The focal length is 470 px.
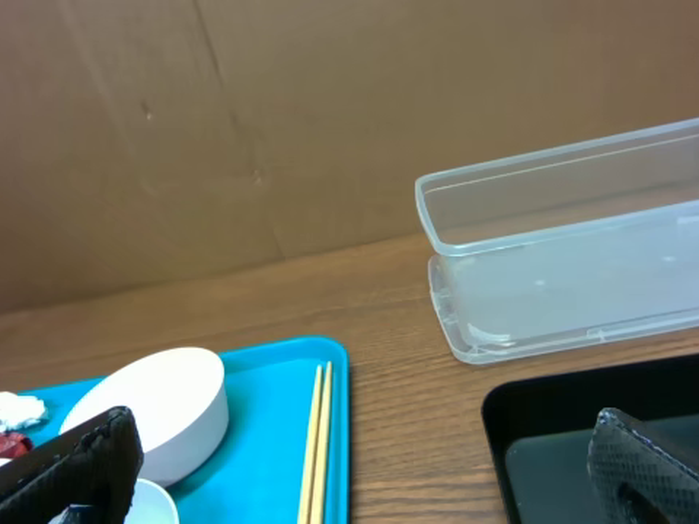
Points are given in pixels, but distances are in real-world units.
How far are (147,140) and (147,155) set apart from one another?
1.9 cm

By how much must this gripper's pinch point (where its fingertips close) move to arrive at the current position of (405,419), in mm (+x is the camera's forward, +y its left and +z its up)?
(250, -39, -81)

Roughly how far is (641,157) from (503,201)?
14.7cm

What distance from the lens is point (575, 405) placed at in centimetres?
29.1

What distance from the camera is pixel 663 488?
7.1 centimetres

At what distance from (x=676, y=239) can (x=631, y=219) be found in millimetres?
46

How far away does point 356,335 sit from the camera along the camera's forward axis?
457 millimetres

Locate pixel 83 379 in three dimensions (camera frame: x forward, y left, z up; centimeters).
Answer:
(49.7, 27.6, -12.2)

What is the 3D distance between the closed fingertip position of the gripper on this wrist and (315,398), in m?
0.29

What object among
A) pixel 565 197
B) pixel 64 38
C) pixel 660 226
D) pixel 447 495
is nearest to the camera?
pixel 447 495

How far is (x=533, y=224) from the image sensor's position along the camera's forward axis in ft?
1.66

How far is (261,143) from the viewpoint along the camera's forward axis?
0.59m

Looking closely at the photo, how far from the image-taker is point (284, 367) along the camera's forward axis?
0.43 m

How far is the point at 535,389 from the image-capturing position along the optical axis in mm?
288

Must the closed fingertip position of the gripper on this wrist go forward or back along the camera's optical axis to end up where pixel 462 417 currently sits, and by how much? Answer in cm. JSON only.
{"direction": "forward", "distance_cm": 23.9}

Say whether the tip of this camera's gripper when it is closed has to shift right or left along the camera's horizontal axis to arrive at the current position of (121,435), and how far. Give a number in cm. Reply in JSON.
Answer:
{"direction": "left", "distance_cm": 4.6}

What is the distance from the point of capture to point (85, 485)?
7.9 centimetres

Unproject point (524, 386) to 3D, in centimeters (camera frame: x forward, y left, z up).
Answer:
(28.8, -10.8, -7.7)

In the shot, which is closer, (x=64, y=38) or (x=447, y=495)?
(x=447, y=495)

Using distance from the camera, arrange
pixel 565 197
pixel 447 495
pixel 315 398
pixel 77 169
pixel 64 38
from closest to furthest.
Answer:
pixel 447 495 < pixel 315 398 < pixel 565 197 < pixel 64 38 < pixel 77 169

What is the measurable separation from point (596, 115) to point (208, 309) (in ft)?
1.72

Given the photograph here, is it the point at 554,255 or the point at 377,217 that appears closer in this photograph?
the point at 554,255

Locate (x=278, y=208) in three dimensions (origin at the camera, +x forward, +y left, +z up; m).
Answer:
(0.626, 0.092, 0.070)

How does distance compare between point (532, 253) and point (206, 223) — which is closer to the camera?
point (532, 253)

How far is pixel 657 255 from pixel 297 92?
41.0cm

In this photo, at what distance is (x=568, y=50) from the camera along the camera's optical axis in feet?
1.73

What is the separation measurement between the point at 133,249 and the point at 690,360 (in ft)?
2.09
